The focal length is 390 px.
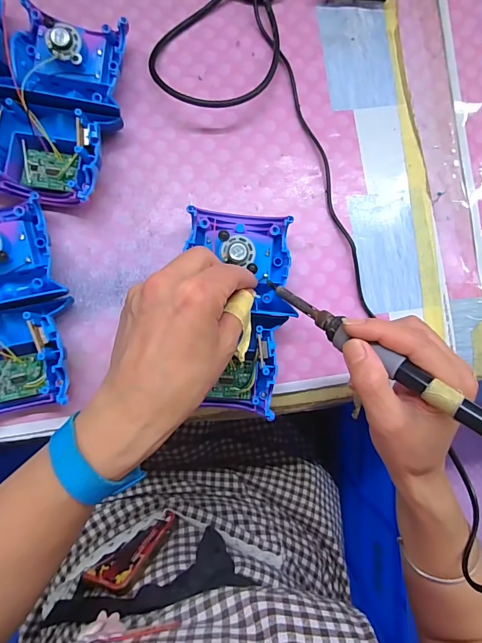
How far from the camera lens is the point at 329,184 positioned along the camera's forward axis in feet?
1.108

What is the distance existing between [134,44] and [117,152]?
0.105 m

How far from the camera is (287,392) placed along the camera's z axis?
329 millimetres

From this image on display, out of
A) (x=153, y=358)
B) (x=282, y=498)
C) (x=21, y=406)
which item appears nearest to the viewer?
(x=153, y=358)

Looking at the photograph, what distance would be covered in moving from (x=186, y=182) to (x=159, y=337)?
176mm

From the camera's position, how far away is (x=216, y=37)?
0.352 metres

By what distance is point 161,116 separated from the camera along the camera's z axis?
34.5cm

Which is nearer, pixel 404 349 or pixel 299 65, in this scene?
pixel 404 349

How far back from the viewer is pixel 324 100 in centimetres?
34.6

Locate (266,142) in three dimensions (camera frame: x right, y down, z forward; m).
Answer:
(0.025, -0.163, 0.345)

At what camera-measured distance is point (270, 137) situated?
34.5 centimetres

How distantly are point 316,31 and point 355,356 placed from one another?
1.038 feet

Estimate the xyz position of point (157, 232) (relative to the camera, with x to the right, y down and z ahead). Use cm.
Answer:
(-6.8, -7.6, 33.4)

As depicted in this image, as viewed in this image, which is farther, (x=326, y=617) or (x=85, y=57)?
(x=85, y=57)

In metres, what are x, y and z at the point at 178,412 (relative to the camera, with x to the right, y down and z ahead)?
(-0.034, 0.051, 0.228)

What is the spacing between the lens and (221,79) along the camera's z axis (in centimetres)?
34.9

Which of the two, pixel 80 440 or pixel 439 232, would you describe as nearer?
pixel 80 440

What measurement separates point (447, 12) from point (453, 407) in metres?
0.390

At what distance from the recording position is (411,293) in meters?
0.329

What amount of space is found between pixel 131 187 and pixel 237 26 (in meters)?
0.183

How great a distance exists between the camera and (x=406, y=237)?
13.13 inches

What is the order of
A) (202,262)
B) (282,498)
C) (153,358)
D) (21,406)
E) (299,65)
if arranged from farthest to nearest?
1. (282,498)
2. (299,65)
3. (21,406)
4. (202,262)
5. (153,358)

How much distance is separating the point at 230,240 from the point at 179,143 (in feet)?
0.387
